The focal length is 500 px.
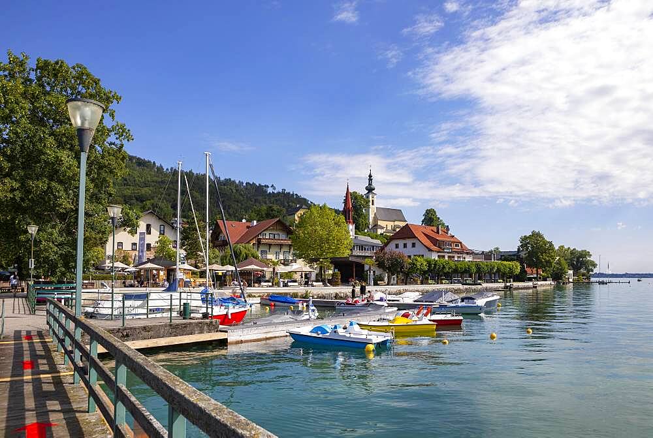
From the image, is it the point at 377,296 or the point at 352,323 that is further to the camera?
the point at 377,296

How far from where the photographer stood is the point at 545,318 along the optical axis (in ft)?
129

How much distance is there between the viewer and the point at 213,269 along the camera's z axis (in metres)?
51.9

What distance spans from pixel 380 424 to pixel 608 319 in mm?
33947

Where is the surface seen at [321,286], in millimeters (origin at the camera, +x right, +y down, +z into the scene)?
(-640, 8786, 65375)

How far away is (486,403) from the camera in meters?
14.4

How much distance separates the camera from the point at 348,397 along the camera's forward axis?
15.0 metres

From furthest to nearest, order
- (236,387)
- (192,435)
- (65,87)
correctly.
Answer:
(65,87) → (236,387) → (192,435)

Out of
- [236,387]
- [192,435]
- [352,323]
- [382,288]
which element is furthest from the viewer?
[382,288]

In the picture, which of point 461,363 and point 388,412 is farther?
point 461,363

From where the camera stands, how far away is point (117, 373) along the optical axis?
4914mm

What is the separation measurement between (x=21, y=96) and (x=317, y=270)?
165ft

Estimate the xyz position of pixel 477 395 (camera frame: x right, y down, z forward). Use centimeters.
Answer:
(457, 537, 1518)

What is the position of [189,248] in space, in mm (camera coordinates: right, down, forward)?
(-18247, 3919, 66750)

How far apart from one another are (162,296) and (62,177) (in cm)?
911

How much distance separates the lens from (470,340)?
27.4m

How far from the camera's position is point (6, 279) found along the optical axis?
70.3 metres

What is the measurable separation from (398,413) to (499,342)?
15.2 metres

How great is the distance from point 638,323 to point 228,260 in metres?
42.4

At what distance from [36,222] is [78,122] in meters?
25.3

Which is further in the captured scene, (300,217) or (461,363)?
(300,217)

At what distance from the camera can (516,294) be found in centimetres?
7756

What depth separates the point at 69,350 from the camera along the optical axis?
9.33 metres
